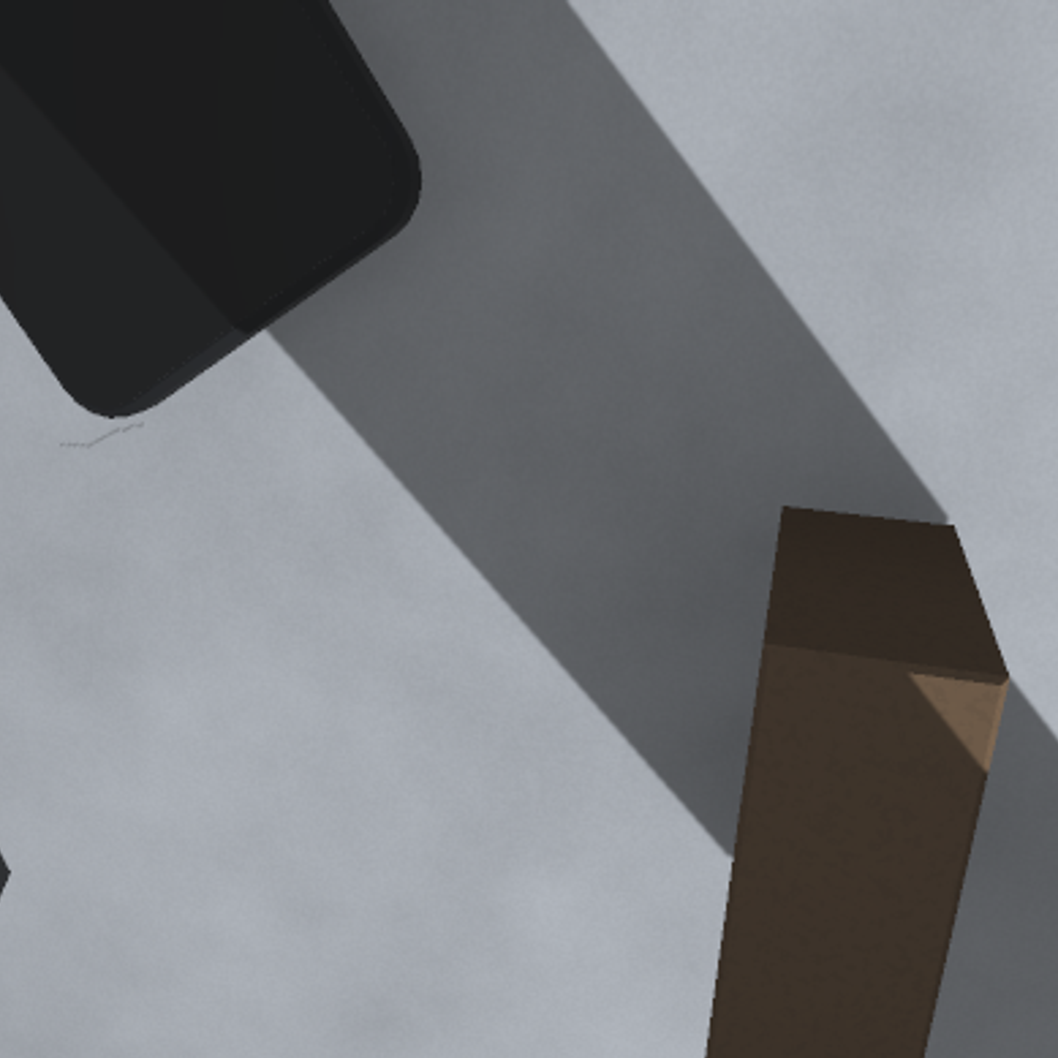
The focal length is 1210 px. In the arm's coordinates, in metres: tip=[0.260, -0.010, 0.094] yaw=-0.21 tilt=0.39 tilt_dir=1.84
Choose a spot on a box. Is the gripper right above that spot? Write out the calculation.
Box: at (852, 825)
Where the gripper would land: (697, 529)
Offset right in the picture ≈ 0.023 m
Offset up in the picture ≈ -0.017 m
Picture right, in the arm's axes = (cos(yaw), sin(yaw)) = (cos(-0.21), sin(-0.21)) = (0.978, -0.208)
Picture up, in the arm's axes = (-sin(yaw), cos(yaw)) = (0.208, 0.978)
Move = offset right × picture right + offset up × picture up = 0.023 × (0.978, -0.208) + (-0.017) × (0.208, 0.978) = (0.019, -0.021) m
New position = tip + move = (0.260, -0.010) + (0.019, -0.021) = (0.279, -0.031) m
Distance to move = √(0.019² + (-0.021)²) = 0.028 m
Lined up (within 0.02 m)? 0.028 ≥ 0.02, so no
